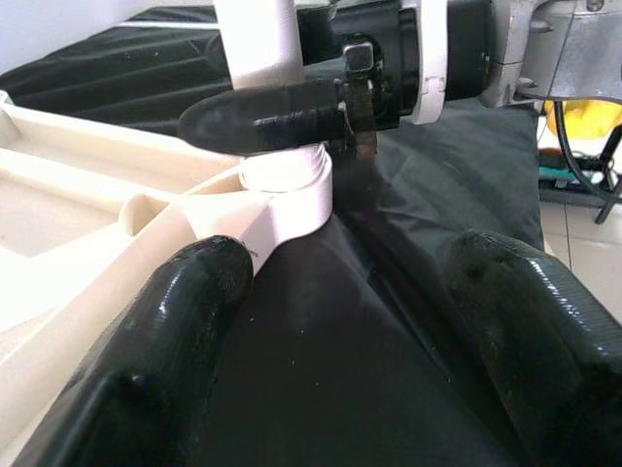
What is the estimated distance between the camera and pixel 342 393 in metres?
0.18

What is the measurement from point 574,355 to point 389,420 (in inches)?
5.09

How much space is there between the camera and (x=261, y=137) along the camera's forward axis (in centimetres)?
16.7

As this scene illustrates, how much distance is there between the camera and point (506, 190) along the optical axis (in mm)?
281

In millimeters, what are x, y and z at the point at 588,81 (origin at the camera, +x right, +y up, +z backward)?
(109, 60, -153)

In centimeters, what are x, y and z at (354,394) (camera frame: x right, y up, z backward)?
(1.9, -7.3, -18.1)

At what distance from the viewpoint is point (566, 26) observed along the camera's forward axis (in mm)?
144

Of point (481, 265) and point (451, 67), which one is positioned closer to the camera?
point (481, 265)

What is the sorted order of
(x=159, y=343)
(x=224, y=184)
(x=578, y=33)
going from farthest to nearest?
(x=224, y=184) → (x=578, y=33) → (x=159, y=343)

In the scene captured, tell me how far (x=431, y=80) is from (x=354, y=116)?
3.4 centimetres

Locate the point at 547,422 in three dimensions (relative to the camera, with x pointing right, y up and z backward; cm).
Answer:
(3.9, -3.1, -6.5)

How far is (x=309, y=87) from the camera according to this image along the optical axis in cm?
15.9

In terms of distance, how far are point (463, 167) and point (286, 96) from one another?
189 millimetres

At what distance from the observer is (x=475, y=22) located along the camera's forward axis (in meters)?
0.15

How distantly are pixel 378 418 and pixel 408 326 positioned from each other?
5.2 centimetres

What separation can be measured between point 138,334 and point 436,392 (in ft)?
0.51

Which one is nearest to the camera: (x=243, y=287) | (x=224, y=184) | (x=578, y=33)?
(x=243, y=287)

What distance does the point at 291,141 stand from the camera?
0.562ft

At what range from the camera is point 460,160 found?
0.31 meters

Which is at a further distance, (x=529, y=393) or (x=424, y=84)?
(x=424, y=84)

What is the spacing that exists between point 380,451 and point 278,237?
5.21 inches

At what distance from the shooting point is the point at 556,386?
6.3 centimetres
